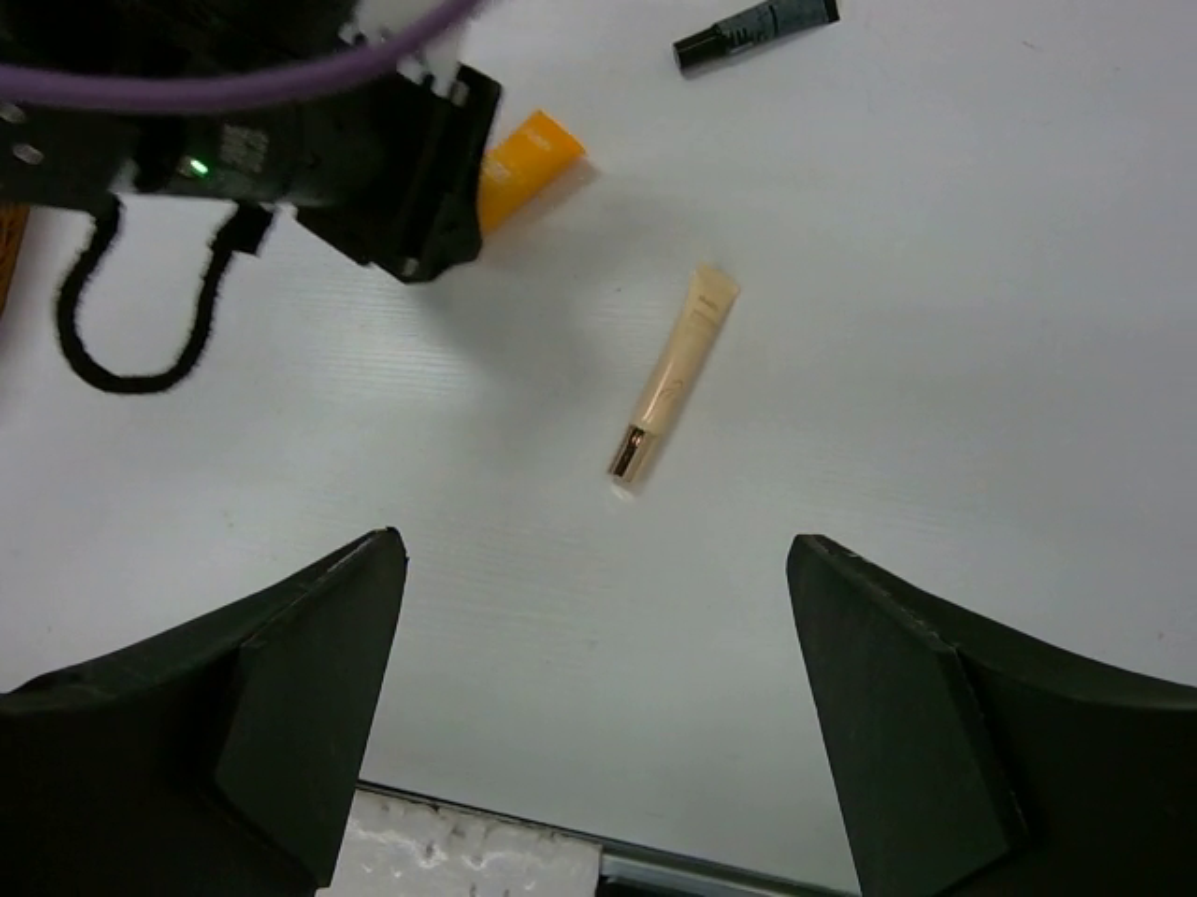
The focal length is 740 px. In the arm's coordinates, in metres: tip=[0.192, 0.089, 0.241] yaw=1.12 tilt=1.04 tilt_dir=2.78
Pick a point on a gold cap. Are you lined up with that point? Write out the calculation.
Gold cap: at (638, 443)
Spot straight below the gripper: (672, 568)
Error right in the picture ≈ -0.015 m
Error up in the picture ≈ 0.064 m
Picture right, in the arm's axes = (cos(yaw), sin(yaw)) = (cos(1.12), sin(1.12)) = (0.436, 0.900)
Picture up, in the arm's axes = (-sin(yaw), cos(yaw)) = (-0.900, 0.436)
Move = error right · picture right + error up · picture up = -0.015 · (0.436, 0.900) + 0.064 · (-0.900, 0.436) = (-0.064, 0.014) m
New position = tip + move = (0.192, 0.089) + (-0.064, 0.014) = (0.128, 0.103) m
Distance to move = √((-0.064)² + 0.014²) = 0.066 m
Lined up (within 0.02 m)? 0.066 ≥ 0.02, so no
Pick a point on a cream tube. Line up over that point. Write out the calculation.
Cream tube: at (713, 290)
Spot straight below the gripper: (672, 568)
Error right in the picture ≈ 0.025 m
Error up in the picture ≈ 0.146 m
Picture right, in the arm's axes = (cos(yaw), sin(yaw)) = (cos(1.12), sin(1.12)) = (0.436, 0.900)
Picture up, in the arm's axes = (-sin(yaw), cos(yaw)) = (-0.900, 0.436)
Move = error right · picture right + error up · picture up = 0.025 · (0.436, 0.900) + 0.146 · (-0.900, 0.436) = (-0.120, 0.086) m
New position = tip + move = (0.192, 0.089) + (-0.120, 0.086) = (0.072, 0.175) m
Distance to move = √((-0.120)² + 0.086²) = 0.148 m
Already lined up (within 0.02 m)? 0.148 ≥ 0.02, so no
